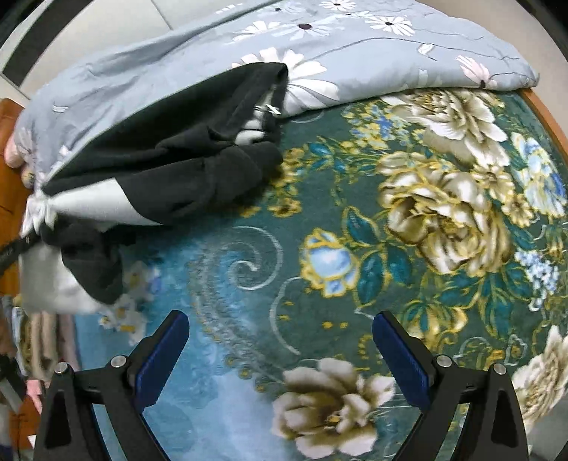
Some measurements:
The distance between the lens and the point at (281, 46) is 14.4 inches.
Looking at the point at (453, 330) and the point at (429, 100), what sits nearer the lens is the point at (453, 330).
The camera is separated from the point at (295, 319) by 10.7 inches.
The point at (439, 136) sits 11.7 inches from the camera.
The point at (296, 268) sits 11.5 inches from the camera.
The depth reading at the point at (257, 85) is 11.8 inches.
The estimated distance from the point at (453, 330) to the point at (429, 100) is 15.5 inches.
